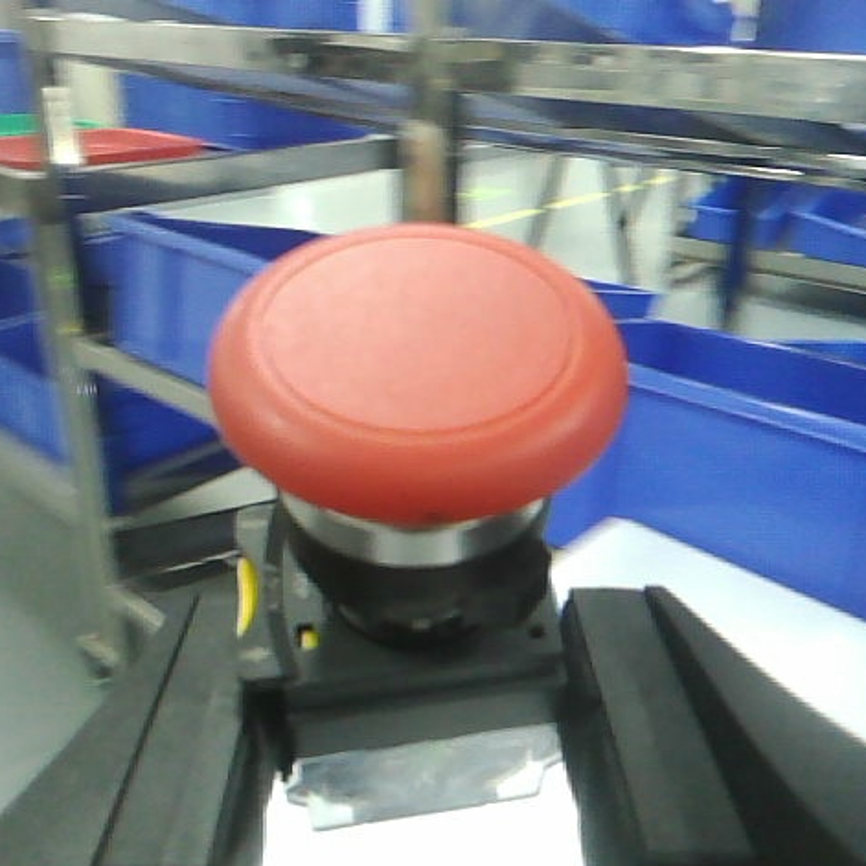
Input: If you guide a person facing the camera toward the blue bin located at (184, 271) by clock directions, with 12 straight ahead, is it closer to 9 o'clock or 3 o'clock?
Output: 3 o'clock
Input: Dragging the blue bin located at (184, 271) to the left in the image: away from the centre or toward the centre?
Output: away from the centre
